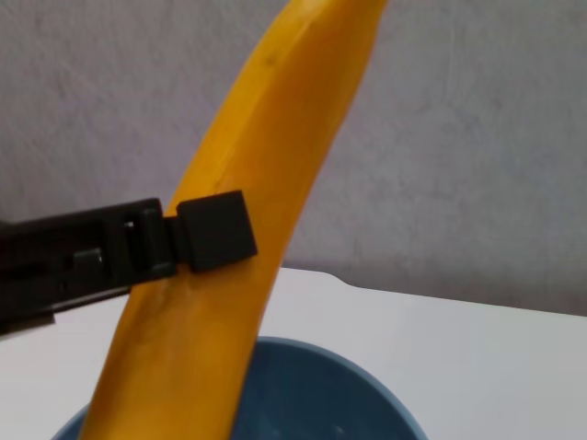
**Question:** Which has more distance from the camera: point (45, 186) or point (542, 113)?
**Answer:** point (45, 186)

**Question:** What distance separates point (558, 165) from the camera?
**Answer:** 478mm

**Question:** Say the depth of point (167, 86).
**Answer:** 695mm

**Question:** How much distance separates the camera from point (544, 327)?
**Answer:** 485mm

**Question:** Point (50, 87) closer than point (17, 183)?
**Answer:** yes

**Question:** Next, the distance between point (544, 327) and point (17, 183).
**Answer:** 843mm

